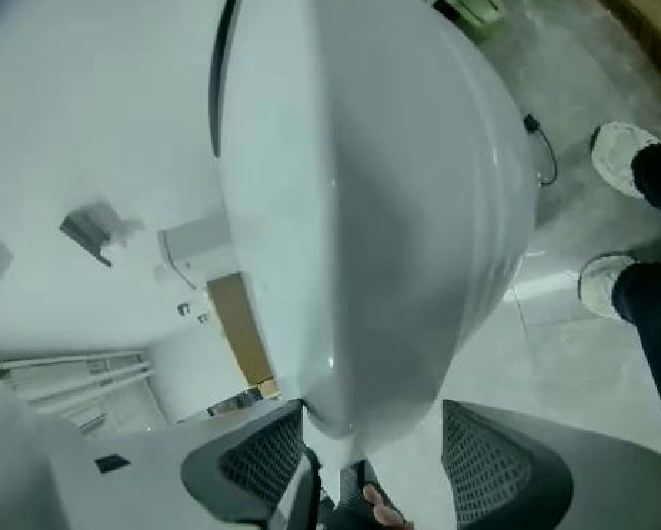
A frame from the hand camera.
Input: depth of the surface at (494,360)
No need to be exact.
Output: The camera is 468 mm from the surface at (494,360).
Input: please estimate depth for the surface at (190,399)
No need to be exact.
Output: The depth is 3389 mm.
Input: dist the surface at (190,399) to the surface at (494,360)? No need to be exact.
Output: Around 4888 mm, point to point.
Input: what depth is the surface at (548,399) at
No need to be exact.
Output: The camera is 317 mm from the surface at (548,399).
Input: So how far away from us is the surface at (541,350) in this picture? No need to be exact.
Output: The camera is 344 mm from the surface at (541,350).
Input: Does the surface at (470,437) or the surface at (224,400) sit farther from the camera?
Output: It's the surface at (224,400).
